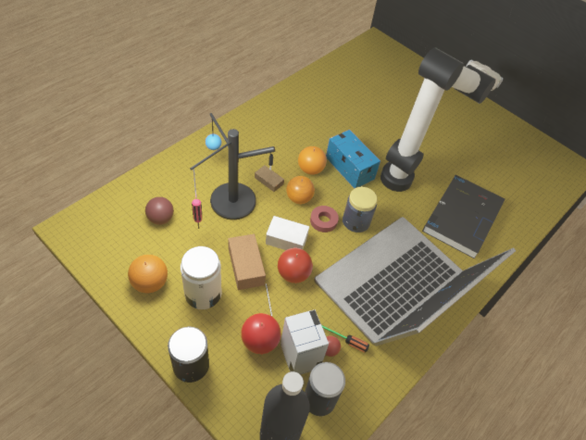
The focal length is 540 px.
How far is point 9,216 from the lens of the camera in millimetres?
2390

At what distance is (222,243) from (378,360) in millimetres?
447

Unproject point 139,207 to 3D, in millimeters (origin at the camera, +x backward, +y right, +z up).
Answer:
(-1335, -377, 32)

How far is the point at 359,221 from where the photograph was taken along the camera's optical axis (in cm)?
130.4

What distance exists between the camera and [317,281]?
1.24 metres

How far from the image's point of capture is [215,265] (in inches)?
43.22

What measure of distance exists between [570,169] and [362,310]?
0.80m

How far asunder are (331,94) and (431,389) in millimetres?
1204

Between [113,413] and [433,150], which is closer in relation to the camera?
[433,150]

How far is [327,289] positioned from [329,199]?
0.887 feet

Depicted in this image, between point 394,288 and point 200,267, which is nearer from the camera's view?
point 200,267

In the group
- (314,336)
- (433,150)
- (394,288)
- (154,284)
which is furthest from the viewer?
(433,150)

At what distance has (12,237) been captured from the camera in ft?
7.64

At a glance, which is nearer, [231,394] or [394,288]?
[231,394]

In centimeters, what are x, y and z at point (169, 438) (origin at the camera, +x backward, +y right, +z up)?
(-190.8, -43.2, -76.7)

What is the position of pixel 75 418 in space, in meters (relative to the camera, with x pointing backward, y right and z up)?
(-1.920, -0.769, -0.700)

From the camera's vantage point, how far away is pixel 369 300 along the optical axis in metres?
1.22

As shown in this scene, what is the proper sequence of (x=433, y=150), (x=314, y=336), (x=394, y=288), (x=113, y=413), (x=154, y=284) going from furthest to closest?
(x=113, y=413), (x=433, y=150), (x=394, y=288), (x=154, y=284), (x=314, y=336)

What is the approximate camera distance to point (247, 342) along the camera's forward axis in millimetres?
1096

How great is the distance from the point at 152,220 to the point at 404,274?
0.60m

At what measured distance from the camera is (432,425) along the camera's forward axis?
6.618 feet

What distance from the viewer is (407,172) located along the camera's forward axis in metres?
1.37

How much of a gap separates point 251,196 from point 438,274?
1.614ft
